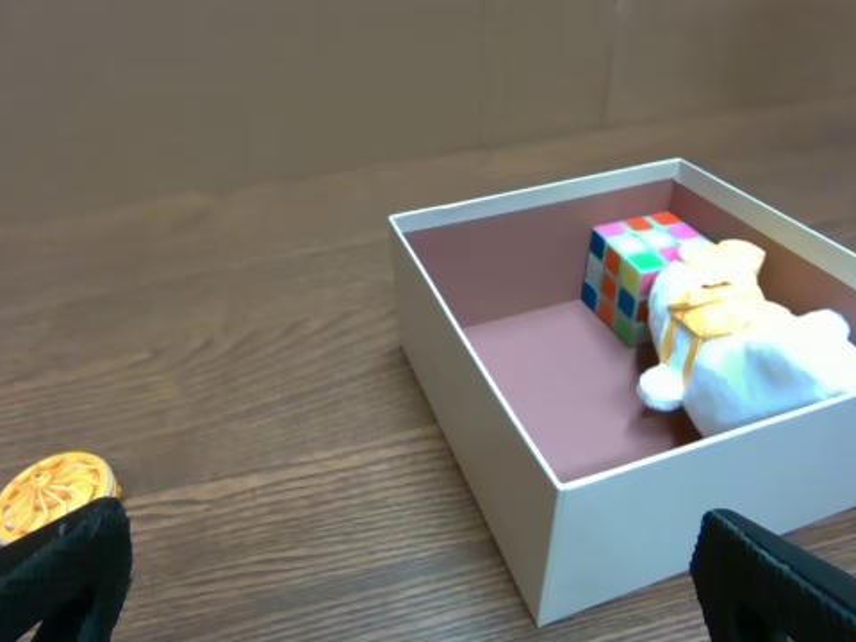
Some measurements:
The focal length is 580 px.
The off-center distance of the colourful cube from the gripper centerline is 5.0 in right.
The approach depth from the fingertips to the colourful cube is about 9.9 in.
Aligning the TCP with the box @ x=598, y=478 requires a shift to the right.
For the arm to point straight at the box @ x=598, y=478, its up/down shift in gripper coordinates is 1.9 in down.
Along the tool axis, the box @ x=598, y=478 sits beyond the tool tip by 2.6 in.
